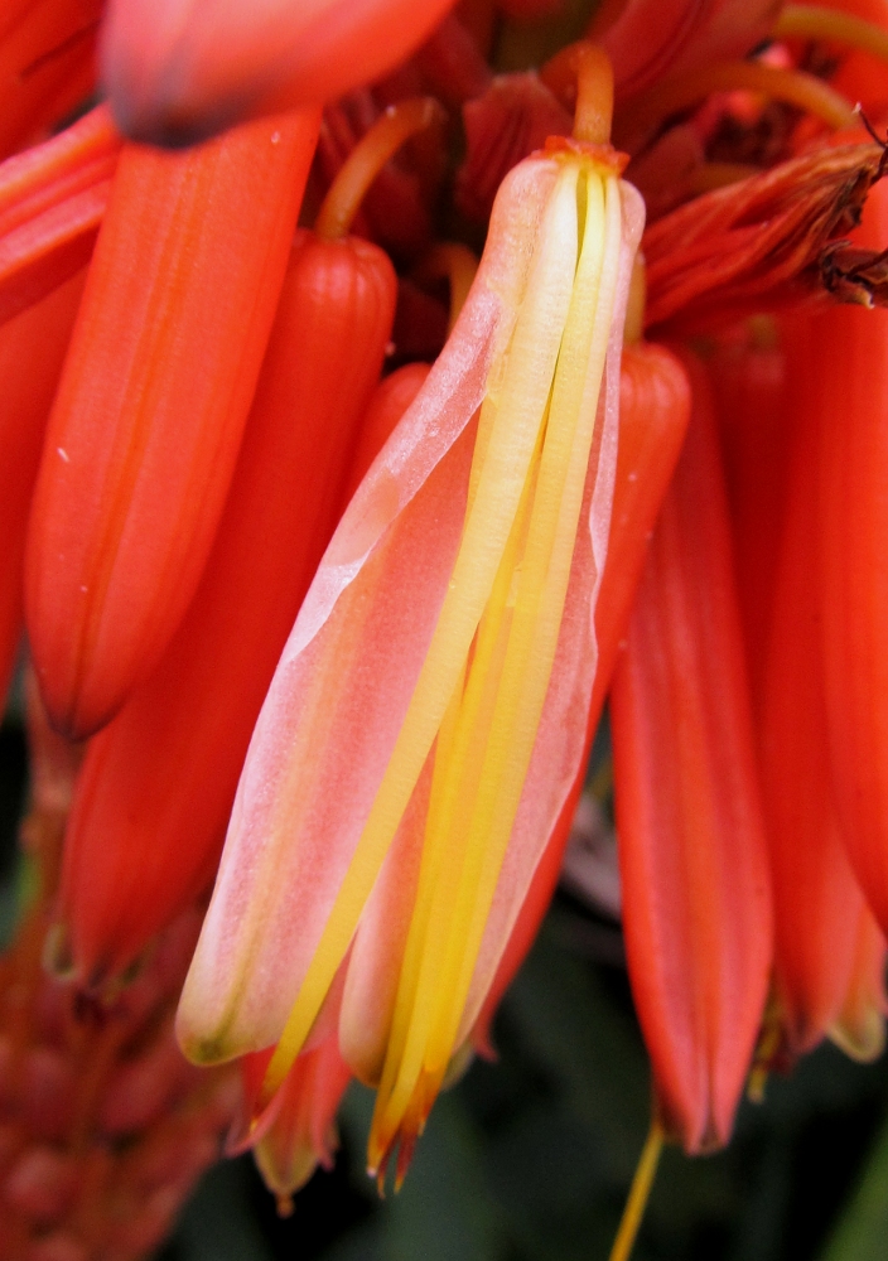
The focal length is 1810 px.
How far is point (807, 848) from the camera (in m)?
0.07
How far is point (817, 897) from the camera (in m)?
0.07
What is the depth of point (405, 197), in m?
0.07
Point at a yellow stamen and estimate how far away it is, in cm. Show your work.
Location: (505, 701)
Opposite edges: (376, 1163), (611, 179)
Size in the image = √((611 - 376)² + (1163 - 179)²) = 1012 px
Real size ≈ 3.2 cm
Distance = focal length · real size / size in the image = 1810 · 3.2 / 1012 = 5.7 cm
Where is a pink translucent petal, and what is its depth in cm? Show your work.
Location: (350, 676)
Opposite edges: (211, 1054), (539, 159)
Size in the image = √((539 - 211)² + (1054 - 159)²) = 953 px
Real size ≈ 3.0 cm
Distance = focal length · real size / size in the image = 1810 · 3.0 / 953 = 5.7 cm
